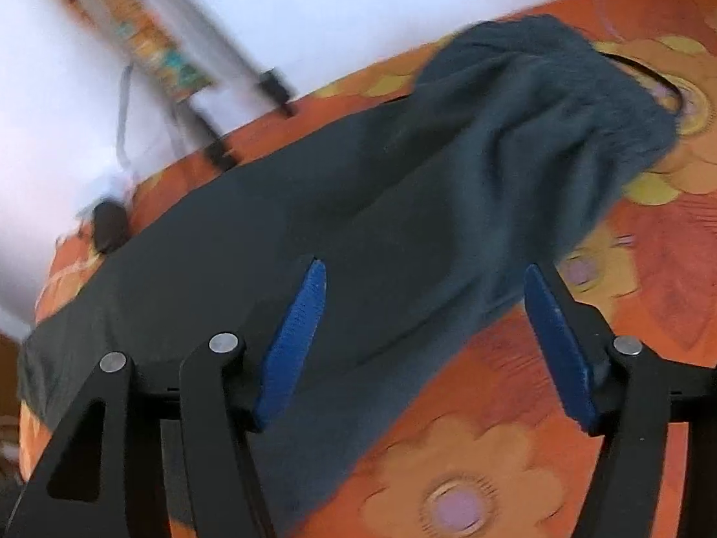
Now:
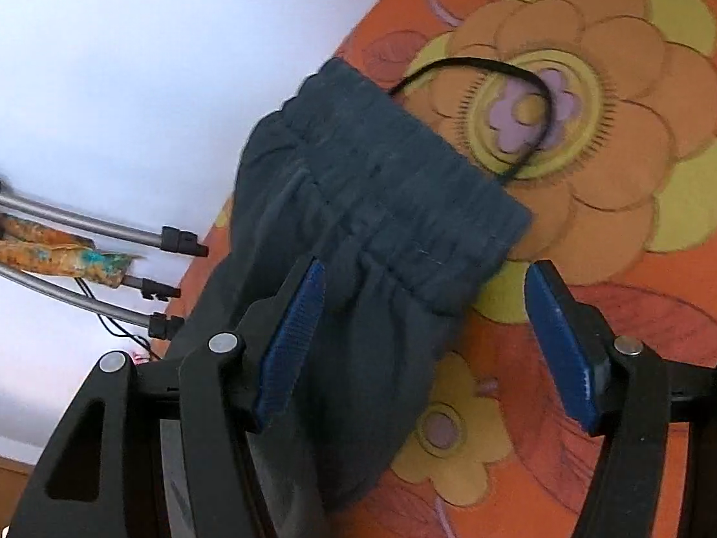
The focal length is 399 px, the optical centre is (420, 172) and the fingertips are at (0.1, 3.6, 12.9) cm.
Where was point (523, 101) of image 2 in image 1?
[666, 97]
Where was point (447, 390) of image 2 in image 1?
[592, 242]
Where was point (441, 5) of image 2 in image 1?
[612, 25]
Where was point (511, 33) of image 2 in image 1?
[660, 60]
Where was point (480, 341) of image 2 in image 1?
[623, 212]
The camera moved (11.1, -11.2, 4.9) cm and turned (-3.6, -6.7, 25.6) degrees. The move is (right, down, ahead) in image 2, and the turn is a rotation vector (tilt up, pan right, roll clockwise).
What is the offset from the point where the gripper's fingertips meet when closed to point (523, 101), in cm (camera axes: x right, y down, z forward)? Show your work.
In image 1: (666, 97)
Lens distortion: too large to triangulate
Depth by eye ≈ 16.5 cm
Right of the camera ≈ 4.4 cm
Down from the camera ≈ -3.0 cm
From the fingertips = (right, down, depth) − fingertips = (4.4, -3.0, 16.5) − (0.1, 3.6, 12.9) = (4.3, -6.6, 3.6) cm
Is that point where the fingertips would close? no
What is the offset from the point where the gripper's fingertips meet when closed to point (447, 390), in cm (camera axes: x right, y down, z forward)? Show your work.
In image 1: (592, 242)
Lens distortion: too large to triangulate
Depth by eye ≈ 14.4 cm
Right of the camera ≈ 1.1 cm
Down from the camera ≈ 8.9 cm
From the fingertips = (right, down, depth) − fingertips = (1.1, 8.9, 14.4) − (0.1, 3.6, 12.9) = (1.0, 5.3, 1.5) cm
Is that point where the fingertips would close? no
